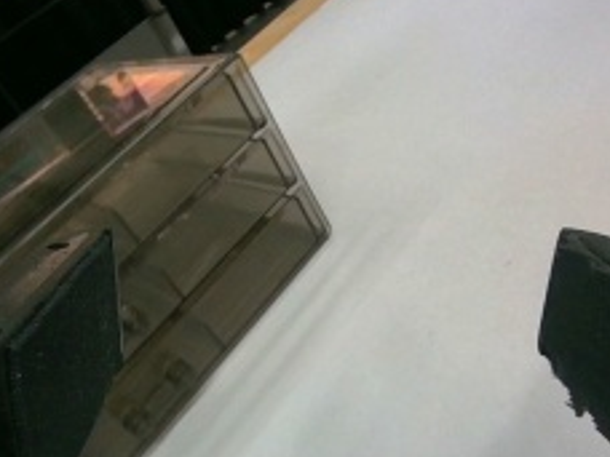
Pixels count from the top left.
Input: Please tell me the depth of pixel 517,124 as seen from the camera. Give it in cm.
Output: 30.5
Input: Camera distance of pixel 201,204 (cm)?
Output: 24.0
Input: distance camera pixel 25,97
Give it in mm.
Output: 1603
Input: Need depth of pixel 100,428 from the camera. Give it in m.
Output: 0.224
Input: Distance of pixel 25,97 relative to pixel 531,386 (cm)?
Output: 170.2
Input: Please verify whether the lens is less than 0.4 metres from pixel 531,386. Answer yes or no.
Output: yes
